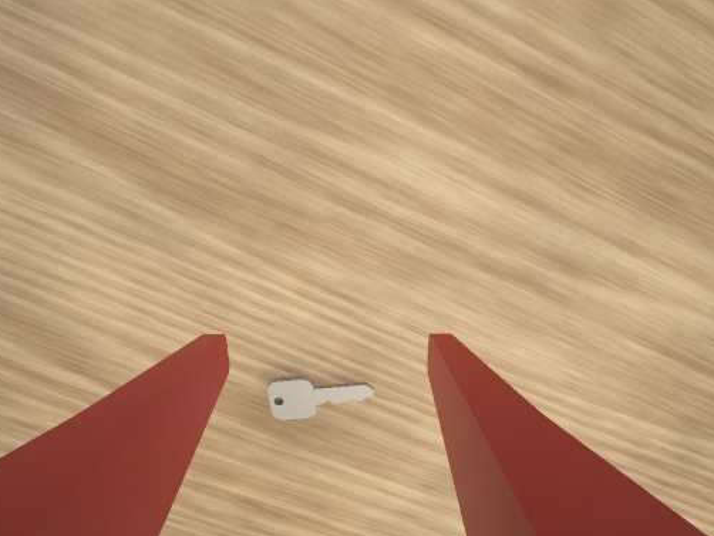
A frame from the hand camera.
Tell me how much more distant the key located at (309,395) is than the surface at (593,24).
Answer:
38 mm more distance.
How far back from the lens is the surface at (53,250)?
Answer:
Roughly 144 mm.
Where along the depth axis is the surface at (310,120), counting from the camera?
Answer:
About 131 mm.
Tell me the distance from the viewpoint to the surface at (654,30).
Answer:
124 mm, roughly.
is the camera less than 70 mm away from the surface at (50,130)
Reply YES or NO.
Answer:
NO
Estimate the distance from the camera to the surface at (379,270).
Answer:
148 mm or so.
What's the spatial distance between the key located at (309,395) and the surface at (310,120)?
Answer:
Around 106 mm, point to point.
